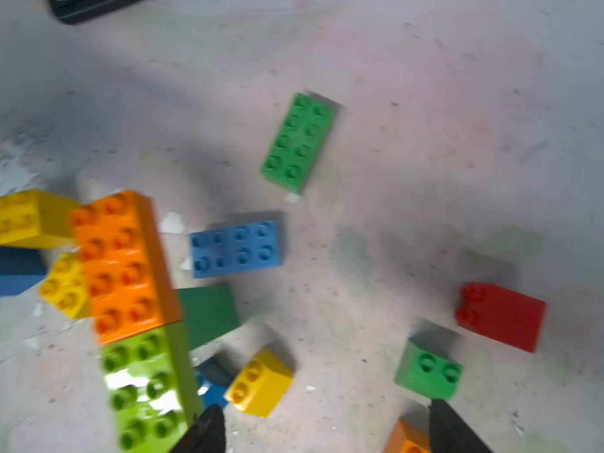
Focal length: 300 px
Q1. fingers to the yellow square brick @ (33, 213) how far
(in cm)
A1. ~24cm

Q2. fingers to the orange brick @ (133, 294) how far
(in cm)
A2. ~10cm

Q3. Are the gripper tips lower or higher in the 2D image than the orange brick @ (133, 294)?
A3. lower

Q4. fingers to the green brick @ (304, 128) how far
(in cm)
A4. ~18cm

